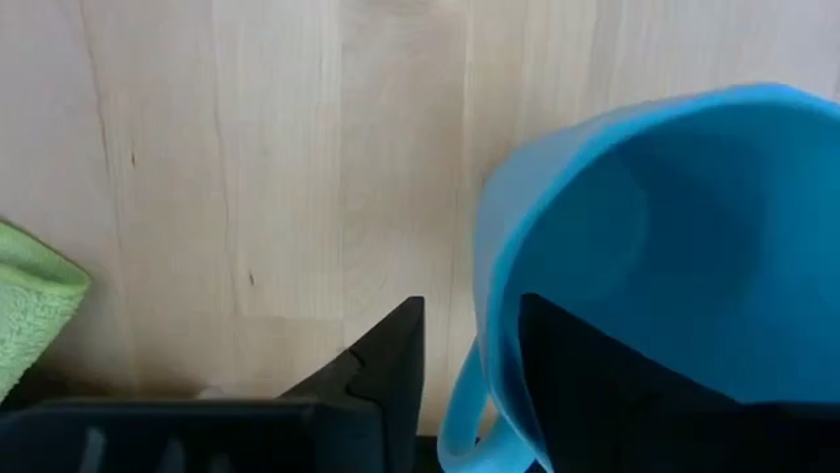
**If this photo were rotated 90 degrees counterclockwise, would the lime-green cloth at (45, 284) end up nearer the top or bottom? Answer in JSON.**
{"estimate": "bottom"}

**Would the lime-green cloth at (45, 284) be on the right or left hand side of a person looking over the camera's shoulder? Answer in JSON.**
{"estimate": "left"}

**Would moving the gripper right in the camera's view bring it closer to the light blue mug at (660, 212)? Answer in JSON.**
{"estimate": "yes"}

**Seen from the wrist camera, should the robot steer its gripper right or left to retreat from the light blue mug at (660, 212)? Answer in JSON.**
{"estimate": "left"}

